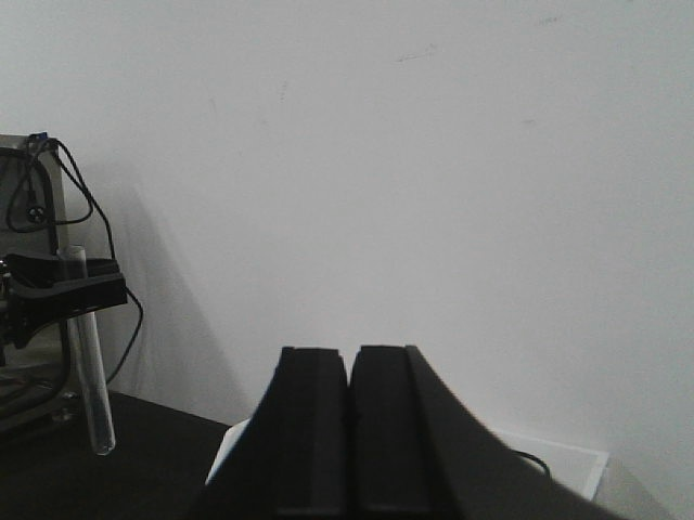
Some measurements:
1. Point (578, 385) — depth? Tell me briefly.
Somewhere near 0.685 metres.
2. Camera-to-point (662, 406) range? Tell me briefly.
I'd estimate 0.634 metres.
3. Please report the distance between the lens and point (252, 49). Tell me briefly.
0.918 metres or so.
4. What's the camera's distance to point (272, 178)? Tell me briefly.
That's 0.930 metres.
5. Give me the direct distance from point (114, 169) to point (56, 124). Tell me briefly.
Straight line: 0.251 metres.
